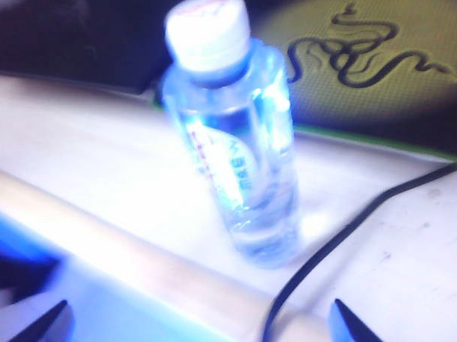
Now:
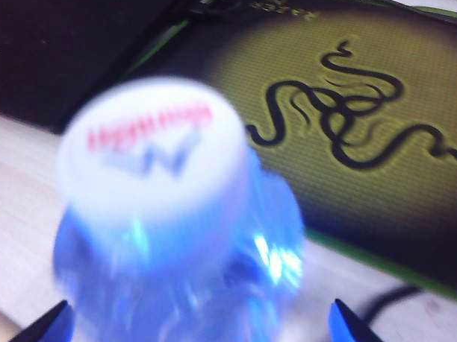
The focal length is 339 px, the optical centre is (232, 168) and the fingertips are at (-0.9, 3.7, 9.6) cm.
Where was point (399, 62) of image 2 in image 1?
[395, 11]
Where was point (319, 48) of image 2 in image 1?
[331, 11]
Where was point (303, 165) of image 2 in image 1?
[315, 90]
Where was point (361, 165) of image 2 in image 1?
[360, 85]
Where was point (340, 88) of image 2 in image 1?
[347, 36]
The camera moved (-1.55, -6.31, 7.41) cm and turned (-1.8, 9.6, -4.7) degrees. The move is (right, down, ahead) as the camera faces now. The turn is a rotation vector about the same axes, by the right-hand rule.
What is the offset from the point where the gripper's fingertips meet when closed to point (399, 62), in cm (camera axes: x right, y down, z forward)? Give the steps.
In image 1: (395, 11)
Lens distortion: small
Corrected for the turn = (395, 11) rotated by (1.8, -9.6, 4.7) degrees = (343, 20)
Parallax in x = 343 − 399 = -56 px
Pixels from centre = 343 − 232 = 111 px
Depth = (focal length × move right − pixels from centre × move ahead) ÷ parallax = (339 × (-1.55) − 111 × 7.41) ÷ (-56) = (-525.45 − 822.51) ÷ (-56) = -1347.96 ÷ (-56) = 24.1 cm
Right of the camera ≈ 11.7 cm
Down from the camera ≈ -7.4 cm
Offset = (right, down, depth) − fingertips = (11.7, -7.4, 24.1) − (-0.9, 3.7, 9.6) = (12.6, -11.1, 14.5) cm
Is that point where the fingertips would close? no
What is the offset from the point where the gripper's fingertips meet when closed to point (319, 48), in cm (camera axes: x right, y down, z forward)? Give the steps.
In image 1: (331, 11)
Lens distortion: small
Corrected for the turn = (331, 11) rotated by (1.8, -9.6, 4.7) degrees = (285, 10)
Parallax in y = 10 − 48 = -38 px
Pixels from centre = 10 − 168 = -158 px
Depth = (focal length × move down − pixels from centre × move ahead) ÷ parallax = (339 × (-6.31) − (-158) × 7.41) ÷ (-38) = (-2139.09 − (-1170.78)) ÷ (-38) = -968.31 ÷ (-38) = 25.5 cm
Right of the camera = (x − centre x) × depth ÷ focal length = (319 − 232) × 25.5 ÷ 339 = 6.5 cm
Down from the camera = (y − centre y) × depth ÷ focal length = (48 − 168) × 25.5 ÷ 339 = -9.0 cm
Offset = (right, down, depth) − fingertips = (6.5, -9.0, 25.5) − (-0.9, 3.7, 9.6) = (7.4, -12.7, 15.9) cm
Is that point where the fingertips would close? no
